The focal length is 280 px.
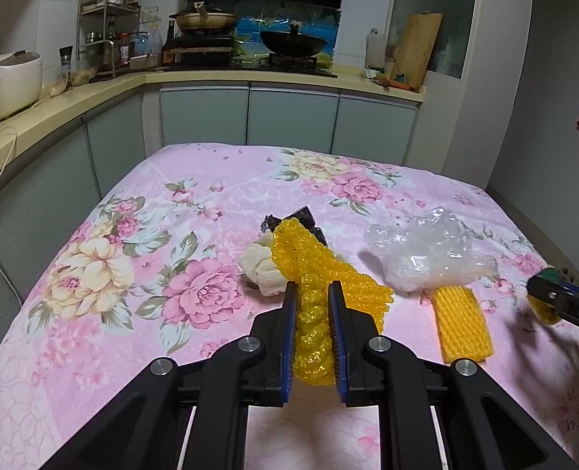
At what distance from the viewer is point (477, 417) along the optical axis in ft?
0.142

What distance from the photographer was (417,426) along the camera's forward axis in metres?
0.046

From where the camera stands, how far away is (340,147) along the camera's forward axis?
3.805 ft

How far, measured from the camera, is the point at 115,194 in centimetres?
32.5

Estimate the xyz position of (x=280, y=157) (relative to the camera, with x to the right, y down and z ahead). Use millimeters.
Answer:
(-15, -126, 447)

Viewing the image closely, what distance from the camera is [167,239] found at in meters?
0.275

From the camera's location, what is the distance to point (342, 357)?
2.89 inches

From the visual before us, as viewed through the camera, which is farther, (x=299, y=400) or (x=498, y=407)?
(x=299, y=400)

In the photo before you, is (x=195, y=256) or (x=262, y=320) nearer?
(x=262, y=320)

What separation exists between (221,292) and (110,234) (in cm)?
15.2

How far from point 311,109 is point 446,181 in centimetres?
73.1

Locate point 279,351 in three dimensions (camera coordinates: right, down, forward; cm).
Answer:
(-0.3, 3.4, 7.7)

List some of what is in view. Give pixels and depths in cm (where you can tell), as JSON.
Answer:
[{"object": "pink floral cloth", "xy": [200, 202], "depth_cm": 33.0}, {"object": "kitchen counter", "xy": [59, 111]}, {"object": "yellow foam net", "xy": [312, 284]}, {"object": "rice cooker", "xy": [7, 84]}, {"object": "crumpled clear plastic bag", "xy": [429, 252]}, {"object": "black wrapper", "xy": [305, 218]}]

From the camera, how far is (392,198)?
0.390 metres

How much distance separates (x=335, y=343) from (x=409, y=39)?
1.443 m

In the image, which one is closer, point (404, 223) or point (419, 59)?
point (404, 223)

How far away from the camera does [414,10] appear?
3.208 feet

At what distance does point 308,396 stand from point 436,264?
158mm
